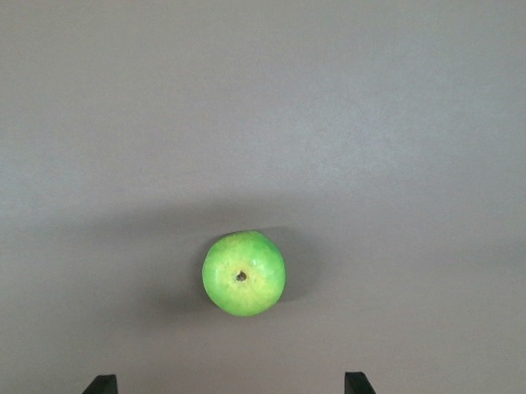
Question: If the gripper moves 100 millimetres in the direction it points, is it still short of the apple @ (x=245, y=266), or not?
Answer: yes

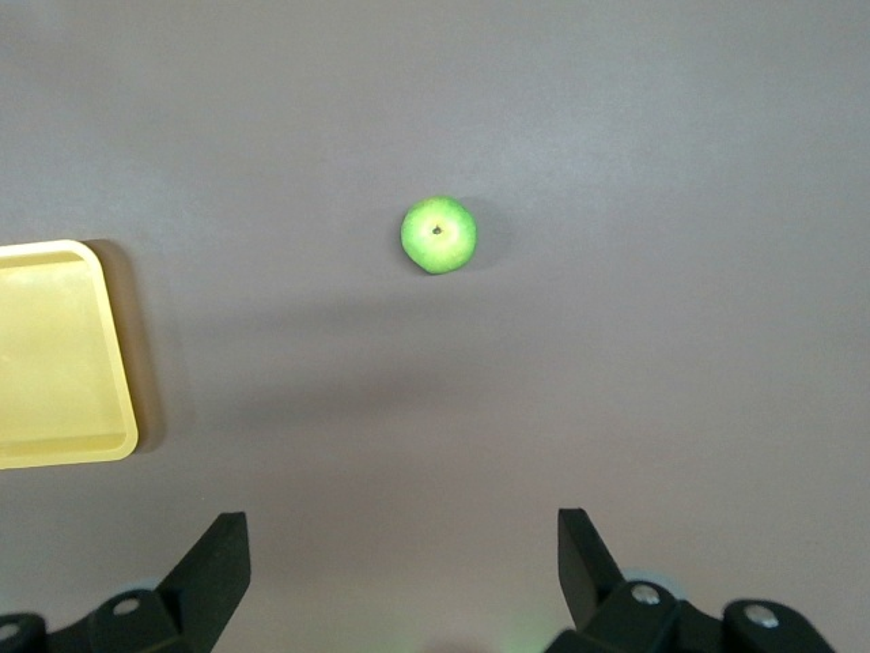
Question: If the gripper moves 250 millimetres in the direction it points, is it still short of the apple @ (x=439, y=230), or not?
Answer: yes

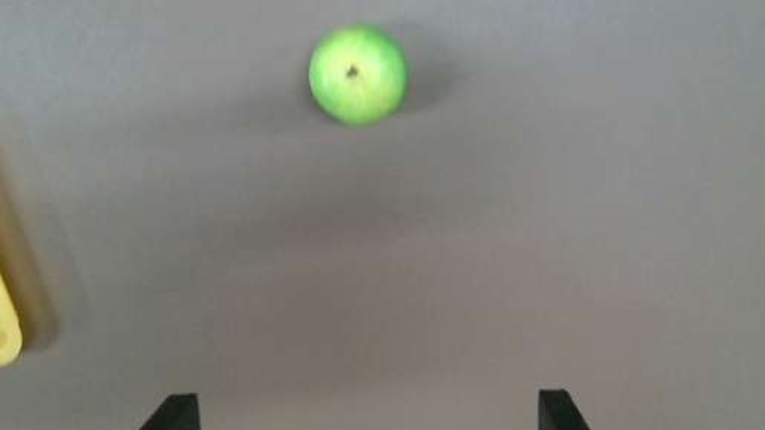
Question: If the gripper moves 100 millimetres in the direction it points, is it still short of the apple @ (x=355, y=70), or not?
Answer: yes

